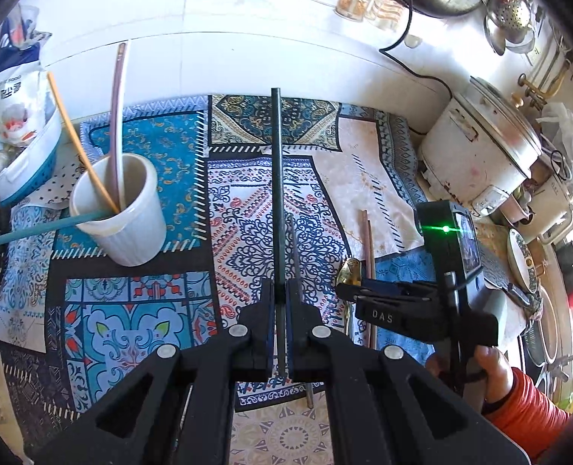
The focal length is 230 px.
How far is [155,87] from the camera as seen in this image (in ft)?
0.90

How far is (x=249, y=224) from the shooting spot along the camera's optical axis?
11.19 inches

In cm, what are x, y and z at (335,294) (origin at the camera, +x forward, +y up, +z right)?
(26.4, -7.3, 5.7)

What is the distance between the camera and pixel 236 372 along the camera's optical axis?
6.7cm

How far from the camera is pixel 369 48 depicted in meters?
0.29

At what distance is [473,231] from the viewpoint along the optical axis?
0.515 ft

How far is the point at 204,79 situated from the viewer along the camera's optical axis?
0.29m

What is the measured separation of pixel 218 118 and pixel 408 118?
0.42m

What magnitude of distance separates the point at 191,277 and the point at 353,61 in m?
0.42

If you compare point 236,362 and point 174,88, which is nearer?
point 236,362

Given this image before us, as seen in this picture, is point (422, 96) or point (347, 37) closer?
point (347, 37)

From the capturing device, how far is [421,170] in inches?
17.44

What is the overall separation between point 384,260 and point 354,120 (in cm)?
28.7

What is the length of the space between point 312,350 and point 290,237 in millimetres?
219

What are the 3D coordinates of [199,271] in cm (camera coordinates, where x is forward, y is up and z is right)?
(23.8, -4.3, -9.4)

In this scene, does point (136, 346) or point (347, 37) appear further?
point (347, 37)

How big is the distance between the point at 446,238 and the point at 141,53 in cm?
42.8

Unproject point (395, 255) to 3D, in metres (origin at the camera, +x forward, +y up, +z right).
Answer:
(0.318, -0.034, 0.162)

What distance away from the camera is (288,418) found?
0.18 m

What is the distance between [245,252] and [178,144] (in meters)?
0.21

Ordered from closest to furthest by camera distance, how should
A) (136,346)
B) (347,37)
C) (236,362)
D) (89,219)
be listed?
(236,362), (89,219), (136,346), (347,37)

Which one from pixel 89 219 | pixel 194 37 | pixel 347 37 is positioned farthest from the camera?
pixel 347 37

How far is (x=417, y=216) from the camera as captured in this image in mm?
364
